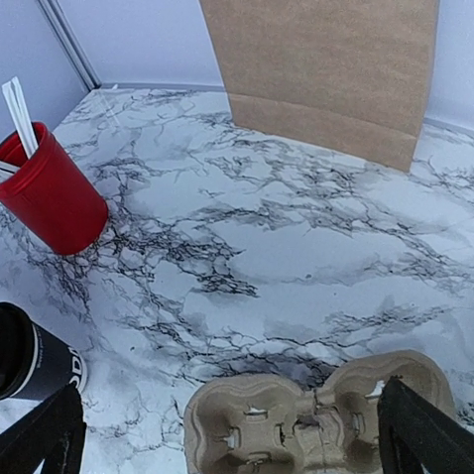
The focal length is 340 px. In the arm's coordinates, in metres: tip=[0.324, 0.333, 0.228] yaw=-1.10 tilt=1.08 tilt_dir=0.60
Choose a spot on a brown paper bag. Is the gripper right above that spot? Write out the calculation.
Brown paper bag: at (329, 73)
Where the gripper would land: (283, 430)
Offset right in the image: about 0.093 m
Offset up in the image: about 0.320 m
Image right, in the arm's axes = (cos(yaw), sin(yaw)) = (cos(-1.10), sin(-1.10)) = (0.454, -0.891)
Image up, in the arm's axes = (-sin(yaw), cos(yaw)) = (0.891, 0.454)
Move = offset right * image right + offset up * image up = 0.093 * (0.454, -0.891) + 0.320 * (0.891, 0.454) = (0.327, 0.062) m
Target = tip + move = (0.324, 0.333) + (0.327, 0.062) = (0.651, 0.395) m
Distance to move = sqrt(0.327^2 + 0.062^2) = 0.333 m
Lined up (within 0.02 m)? 0.333 >= 0.02, so no
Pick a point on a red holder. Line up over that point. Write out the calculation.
Red holder: at (50, 195)
Where the gripper would land: (283, 430)
Offset right in the image: about -0.236 m
Offset up in the image: about 0.232 m
Image right, in the arm's axes = (cos(yaw), sin(yaw)) = (cos(-1.10), sin(-1.10)) = (0.454, -0.891)
Image up, in the arm's axes = (-sin(yaw), cos(yaw)) = (0.891, 0.454)
Move = offset right * image right + offset up * image up = -0.236 * (0.454, -0.891) + 0.232 * (0.891, 0.454) = (0.100, 0.316) m
Target = tip + move = (0.324, 0.333) + (0.100, 0.316) = (0.424, 0.649) m
Distance to move = sqrt(0.100^2 + 0.316^2) = 0.331 m
Lined up before moving (within 0.02 m)? 0.331 >= 0.02, so no
